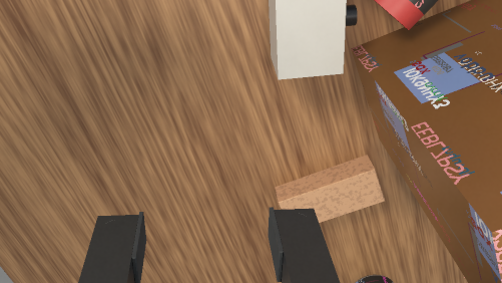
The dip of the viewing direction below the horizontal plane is 58°.
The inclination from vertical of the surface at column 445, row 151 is 0°.
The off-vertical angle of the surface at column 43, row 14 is 90°.
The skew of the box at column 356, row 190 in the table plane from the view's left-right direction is 21°.
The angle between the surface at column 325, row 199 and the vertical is 90°.
